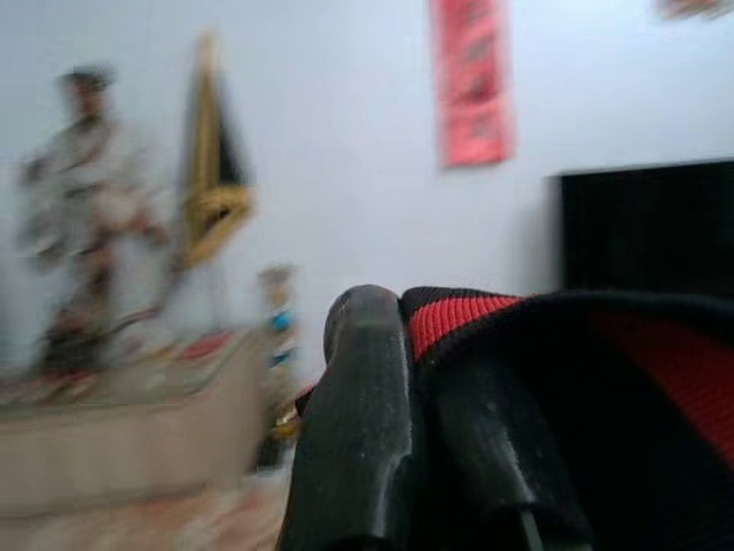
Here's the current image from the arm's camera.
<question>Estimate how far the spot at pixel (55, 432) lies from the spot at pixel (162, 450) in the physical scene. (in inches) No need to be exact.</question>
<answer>7</answer>
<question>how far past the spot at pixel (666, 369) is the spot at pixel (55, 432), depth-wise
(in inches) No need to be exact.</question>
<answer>29</answer>
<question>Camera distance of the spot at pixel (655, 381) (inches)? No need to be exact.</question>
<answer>3</answer>
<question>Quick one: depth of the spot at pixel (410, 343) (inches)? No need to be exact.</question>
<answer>3</answer>
